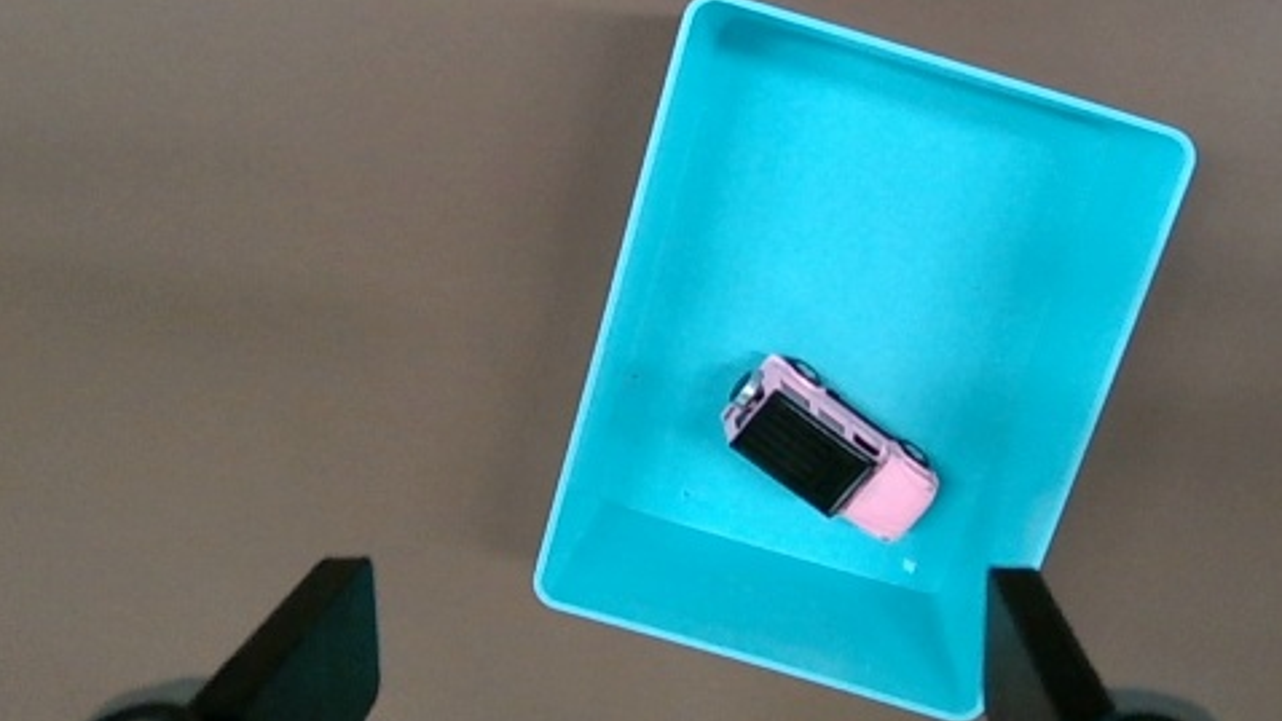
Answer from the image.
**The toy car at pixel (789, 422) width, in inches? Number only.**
2.1

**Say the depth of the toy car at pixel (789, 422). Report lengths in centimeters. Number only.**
54.6

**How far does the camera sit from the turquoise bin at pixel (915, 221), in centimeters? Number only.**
57.0

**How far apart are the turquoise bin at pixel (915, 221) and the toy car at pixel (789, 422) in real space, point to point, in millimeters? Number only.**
129

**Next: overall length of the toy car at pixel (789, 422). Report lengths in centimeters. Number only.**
12.3

